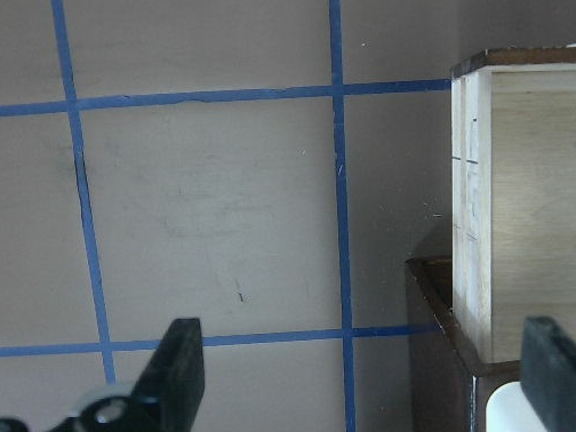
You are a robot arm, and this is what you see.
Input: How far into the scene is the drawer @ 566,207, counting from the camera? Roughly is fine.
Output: Around 0.37 m.
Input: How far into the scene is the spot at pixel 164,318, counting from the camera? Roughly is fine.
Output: Around 0.53 m.
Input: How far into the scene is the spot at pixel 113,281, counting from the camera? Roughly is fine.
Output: Around 0.52 m.
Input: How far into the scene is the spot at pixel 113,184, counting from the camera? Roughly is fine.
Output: Around 0.50 m.
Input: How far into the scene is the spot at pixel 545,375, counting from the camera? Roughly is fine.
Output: Around 0.13 m.
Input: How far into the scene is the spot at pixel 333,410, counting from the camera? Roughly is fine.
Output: Around 0.54 m.
